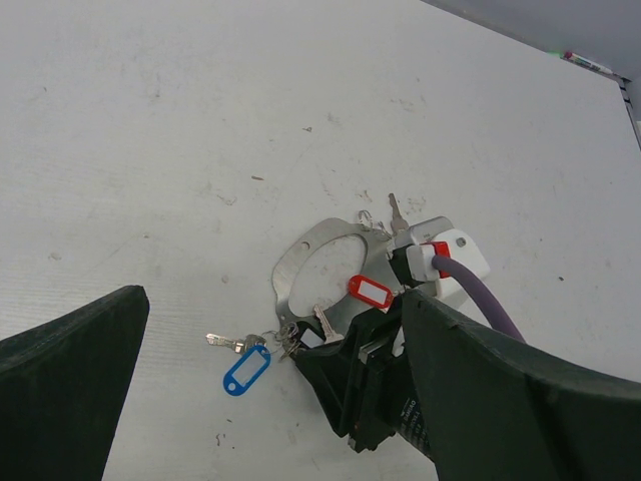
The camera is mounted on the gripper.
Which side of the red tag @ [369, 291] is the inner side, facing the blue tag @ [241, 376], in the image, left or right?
left
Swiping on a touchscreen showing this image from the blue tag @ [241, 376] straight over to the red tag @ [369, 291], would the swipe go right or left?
right
